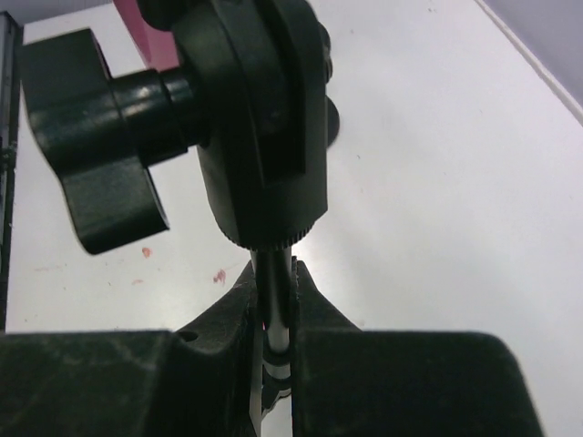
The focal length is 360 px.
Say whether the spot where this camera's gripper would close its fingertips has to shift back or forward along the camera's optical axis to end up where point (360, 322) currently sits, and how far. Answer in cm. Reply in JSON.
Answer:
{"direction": "forward", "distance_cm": 20.2}

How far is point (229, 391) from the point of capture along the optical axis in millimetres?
55

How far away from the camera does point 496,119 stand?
0.45 metres

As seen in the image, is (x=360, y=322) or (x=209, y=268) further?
(x=209, y=268)

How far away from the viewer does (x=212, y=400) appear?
5.1 cm

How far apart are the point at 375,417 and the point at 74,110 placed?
6.5cm

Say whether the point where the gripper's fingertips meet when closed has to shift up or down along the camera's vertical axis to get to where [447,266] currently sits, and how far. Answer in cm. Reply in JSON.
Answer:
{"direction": "down", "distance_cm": 2.8}

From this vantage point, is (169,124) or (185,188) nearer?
(169,124)

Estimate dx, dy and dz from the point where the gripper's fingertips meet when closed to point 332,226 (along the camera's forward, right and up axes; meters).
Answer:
(0.249, 0.049, 0.013)

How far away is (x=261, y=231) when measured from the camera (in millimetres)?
85

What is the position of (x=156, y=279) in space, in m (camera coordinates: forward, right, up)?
(0.386, -0.149, -0.063)

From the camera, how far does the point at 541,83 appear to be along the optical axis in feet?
1.53

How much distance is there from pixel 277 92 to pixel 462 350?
54 mm

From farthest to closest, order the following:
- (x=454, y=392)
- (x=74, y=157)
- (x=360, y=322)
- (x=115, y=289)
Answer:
(x=115, y=289) > (x=360, y=322) > (x=74, y=157) > (x=454, y=392)

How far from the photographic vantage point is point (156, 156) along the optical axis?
6.7 cm

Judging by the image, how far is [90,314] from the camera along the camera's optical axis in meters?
0.37

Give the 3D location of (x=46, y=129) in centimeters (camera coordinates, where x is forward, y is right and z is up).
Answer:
(5.9, -4.2, 1.5)

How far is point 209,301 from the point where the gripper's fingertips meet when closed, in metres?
0.24

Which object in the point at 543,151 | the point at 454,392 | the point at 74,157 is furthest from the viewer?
the point at 543,151

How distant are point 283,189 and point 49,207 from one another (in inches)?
18.33

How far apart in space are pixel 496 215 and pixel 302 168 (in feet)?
1.25

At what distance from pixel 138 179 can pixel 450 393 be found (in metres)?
0.06

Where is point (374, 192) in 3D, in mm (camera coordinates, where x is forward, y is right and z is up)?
(413, 93, 32)

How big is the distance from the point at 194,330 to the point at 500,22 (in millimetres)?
639

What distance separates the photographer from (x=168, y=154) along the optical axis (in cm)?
6.8

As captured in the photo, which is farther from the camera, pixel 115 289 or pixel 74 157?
pixel 115 289

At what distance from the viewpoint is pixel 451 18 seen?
1.745 ft
